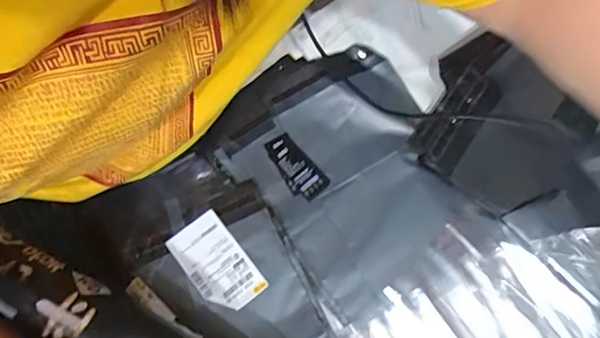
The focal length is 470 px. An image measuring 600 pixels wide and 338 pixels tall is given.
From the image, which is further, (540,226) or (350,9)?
(350,9)

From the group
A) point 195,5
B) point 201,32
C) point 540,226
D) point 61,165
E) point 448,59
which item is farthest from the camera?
point 448,59

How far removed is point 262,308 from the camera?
2.042 ft

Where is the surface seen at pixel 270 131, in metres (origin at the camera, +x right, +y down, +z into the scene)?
(-0.043, -0.056, 0.699)

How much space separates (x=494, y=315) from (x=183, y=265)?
420mm

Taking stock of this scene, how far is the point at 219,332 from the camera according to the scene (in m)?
0.595

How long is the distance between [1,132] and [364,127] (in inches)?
19.36

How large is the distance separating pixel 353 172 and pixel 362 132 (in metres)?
0.063

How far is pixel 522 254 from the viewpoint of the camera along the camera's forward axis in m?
0.657

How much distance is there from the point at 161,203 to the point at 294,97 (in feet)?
0.810

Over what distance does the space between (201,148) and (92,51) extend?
41.4cm

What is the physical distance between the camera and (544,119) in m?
0.695

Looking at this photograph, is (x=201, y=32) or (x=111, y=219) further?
(x=111, y=219)

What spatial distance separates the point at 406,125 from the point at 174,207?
355 millimetres

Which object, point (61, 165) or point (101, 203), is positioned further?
point (101, 203)

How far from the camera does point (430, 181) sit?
2.230 ft

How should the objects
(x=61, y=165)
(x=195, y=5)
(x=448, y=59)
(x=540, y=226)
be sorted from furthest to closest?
(x=448, y=59) > (x=540, y=226) > (x=61, y=165) > (x=195, y=5)

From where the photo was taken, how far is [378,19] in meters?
0.770

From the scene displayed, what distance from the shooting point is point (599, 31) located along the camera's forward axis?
0.347m

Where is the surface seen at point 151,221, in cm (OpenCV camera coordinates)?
(-20.5, 7.2, 65.3)

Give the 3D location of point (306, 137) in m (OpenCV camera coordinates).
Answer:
(0.010, -0.047, 0.698)

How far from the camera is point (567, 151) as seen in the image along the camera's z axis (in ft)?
2.216

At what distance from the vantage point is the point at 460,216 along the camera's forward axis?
0.665 m
